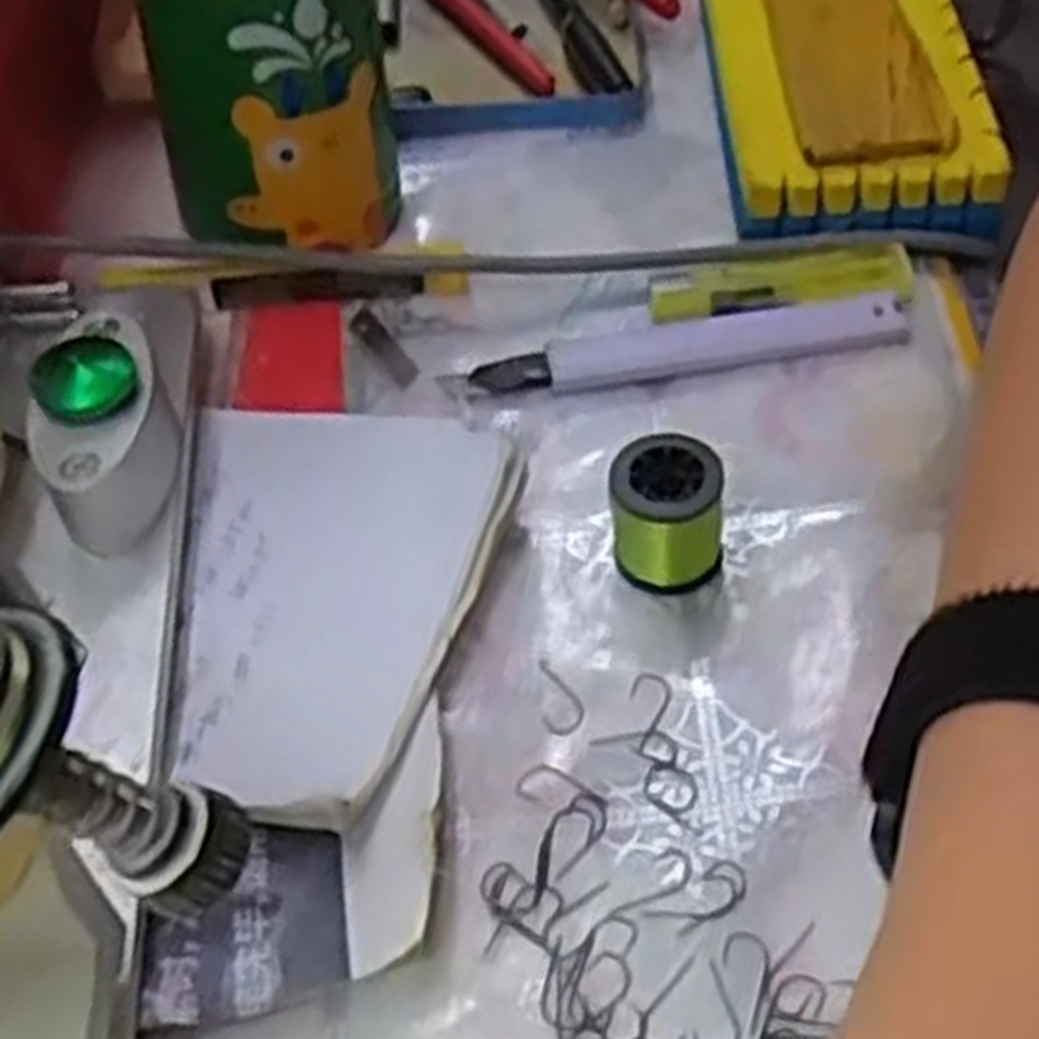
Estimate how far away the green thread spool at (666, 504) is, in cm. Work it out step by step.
Edges: (666, 432), (666, 596)
Actual span ≈ 4.0 cm
Span in the image = 596 - 432 = 164 px
Focal length ≈ 1450 px
Depth = focal length * actual span / span in the image = 1450 * 4.0 / 164 = 35.4 cm
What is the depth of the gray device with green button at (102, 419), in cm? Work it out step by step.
Edges: (61, 333), (141, 544)
Actual span ≈ 5.4 cm
Span in the image = sqrt((141 - 61)^2 + (544 - 333)^2) = 226 px
Depth = focal length * actual span / span in the image = 1450 * 5.4 / 226 = 34.6 cm
